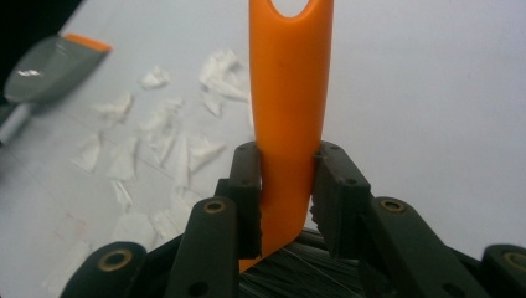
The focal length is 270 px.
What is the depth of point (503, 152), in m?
0.16
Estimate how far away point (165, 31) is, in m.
0.37
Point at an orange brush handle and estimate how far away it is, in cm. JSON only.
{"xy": [289, 40], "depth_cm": 7.7}
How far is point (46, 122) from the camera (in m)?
0.41
